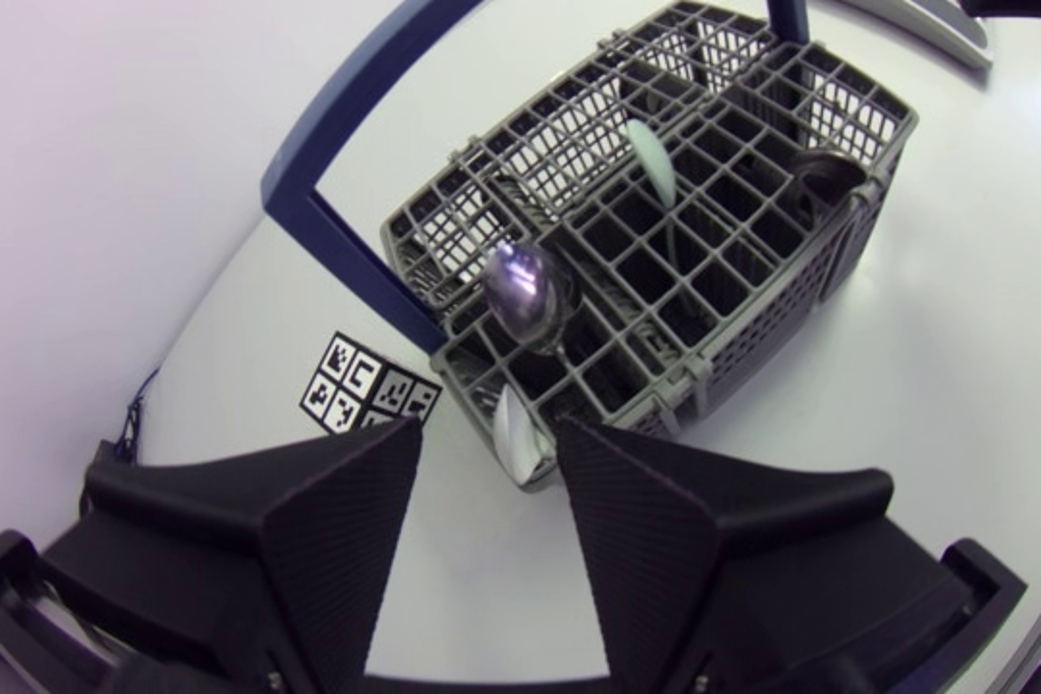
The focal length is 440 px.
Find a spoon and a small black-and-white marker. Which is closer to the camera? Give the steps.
Spoon: pixel (517, 440), depth ≈ 13.2 cm
Small black-and-white marker: pixel (367, 382), depth ≈ 25.5 cm
Compare the depths: 13.2 < 25.5
Closer: spoon
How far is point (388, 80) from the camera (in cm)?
9.3
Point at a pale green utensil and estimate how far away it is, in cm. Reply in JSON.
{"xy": [650, 155], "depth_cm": 12.7}
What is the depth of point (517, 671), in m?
0.195
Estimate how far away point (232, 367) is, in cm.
45.3
